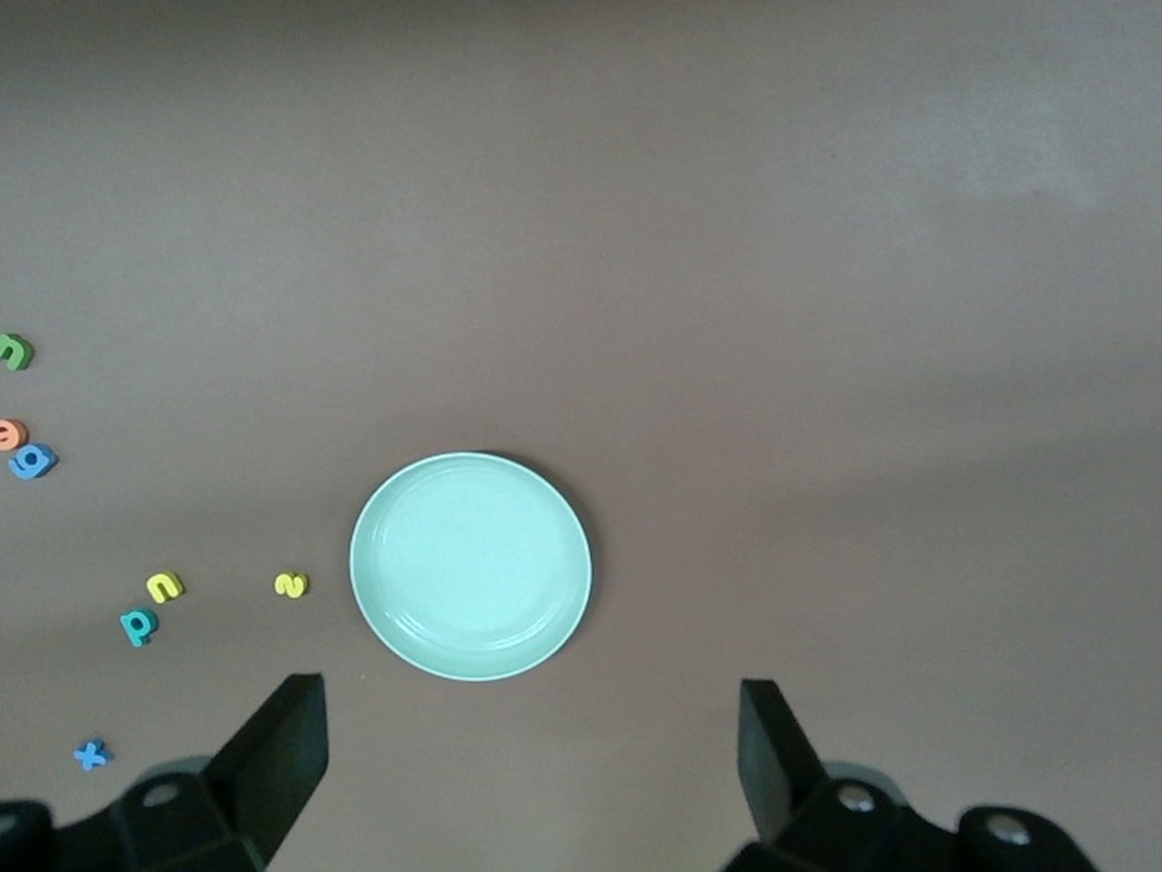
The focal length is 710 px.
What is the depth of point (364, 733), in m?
0.636
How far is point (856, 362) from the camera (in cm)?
55.2
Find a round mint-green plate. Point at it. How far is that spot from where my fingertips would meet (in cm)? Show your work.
Where the fingertips would meet: pixel (539, 694), depth ≈ 16.4 cm
Round mint-green plate: pixel (469, 553), depth ≈ 59.1 cm
Forward = object depth - fingertip depth = 59.1 - 16.4 = 42.7 cm
Right of the fingertips ≈ -8.7 cm
Down from the fingertips ≈ 3.6 cm
Total distance = √(forward² + right² + down²) = √(42.7² + (-8.7)² + 3.6²) = 43.7 cm
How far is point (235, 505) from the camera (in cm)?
59.6
